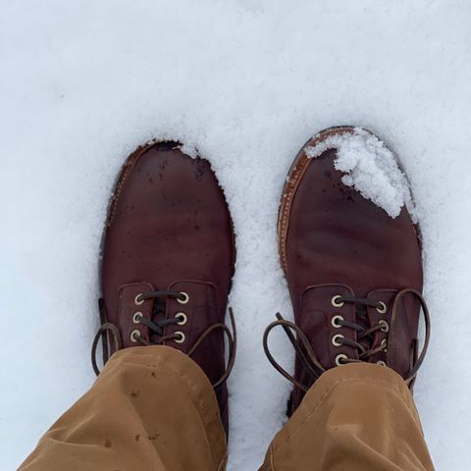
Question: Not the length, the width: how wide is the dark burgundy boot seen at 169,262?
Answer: 111 millimeters

